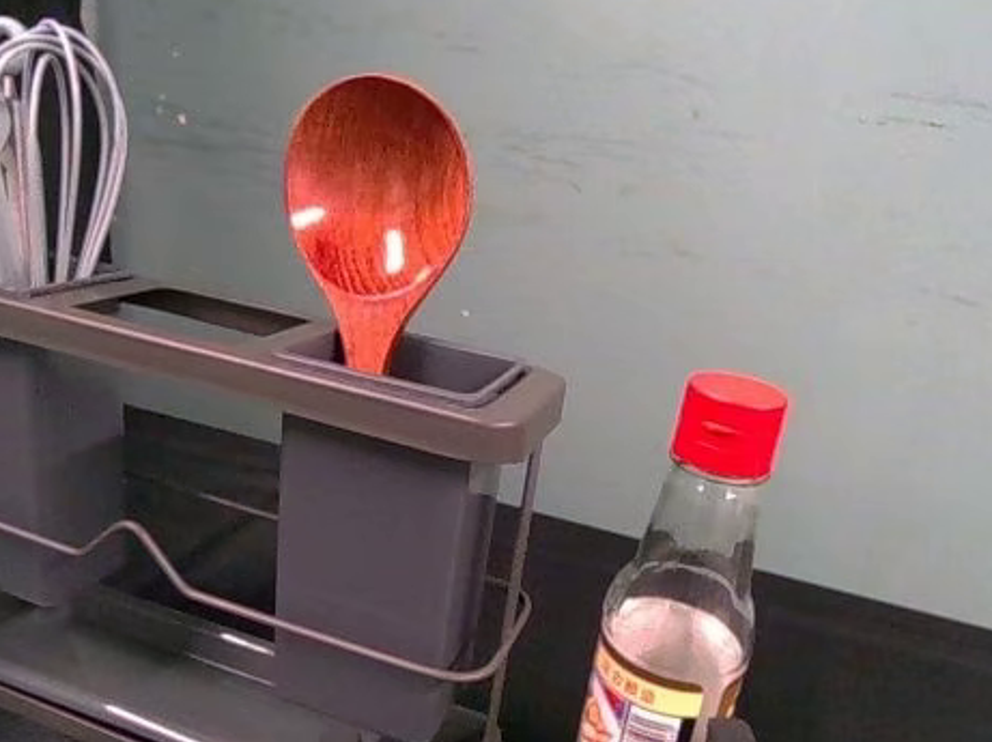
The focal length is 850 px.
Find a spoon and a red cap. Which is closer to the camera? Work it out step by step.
Spoon: pixel (379, 179), depth: about 26.3 cm
Red cap: pixel (732, 414), depth: about 22.8 cm
Comparison: 22.8 < 26.3
Answer: red cap
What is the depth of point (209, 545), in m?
0.445
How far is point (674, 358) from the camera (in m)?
0.781
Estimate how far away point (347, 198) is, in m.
0.264
